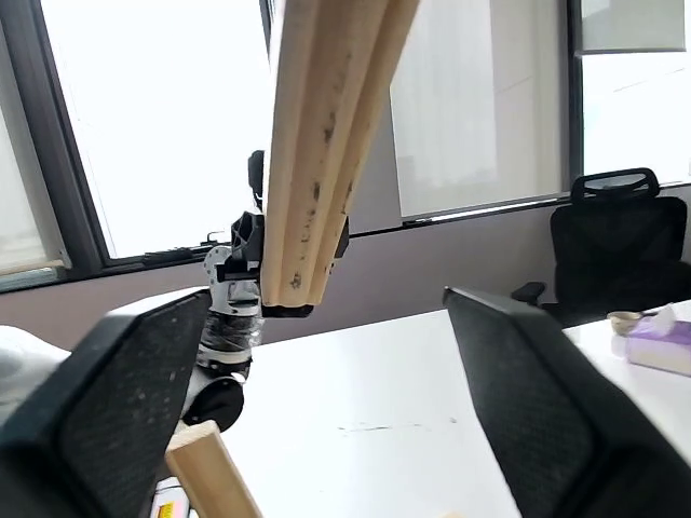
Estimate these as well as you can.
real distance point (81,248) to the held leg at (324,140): 143.3 cm
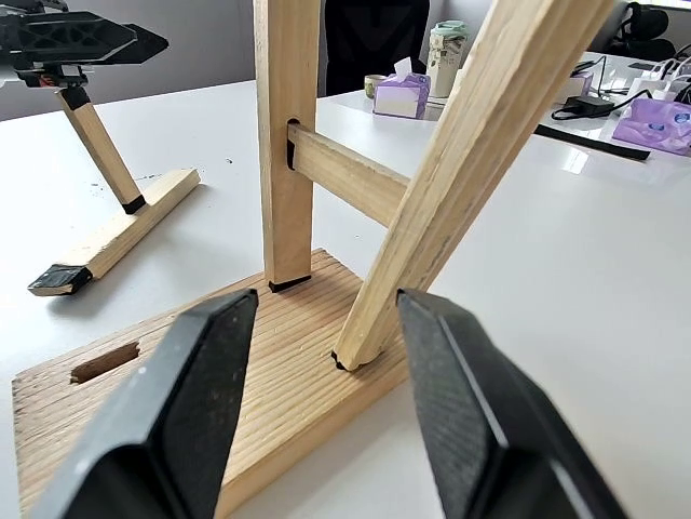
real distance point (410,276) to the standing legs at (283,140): 11.7 cm
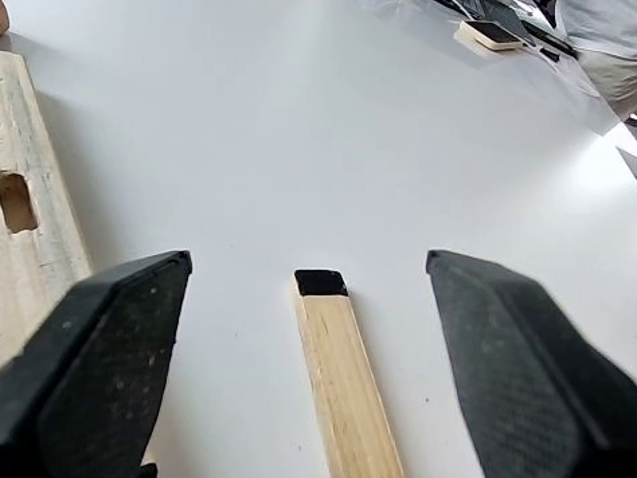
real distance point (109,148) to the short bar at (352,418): 15.9 cm
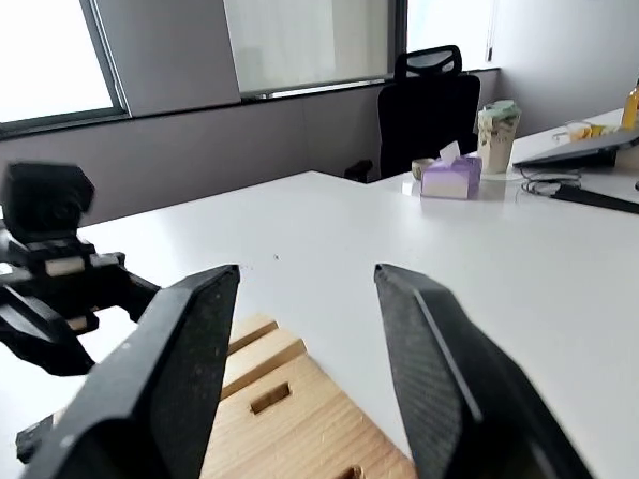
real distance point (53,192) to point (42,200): 0.8 cm
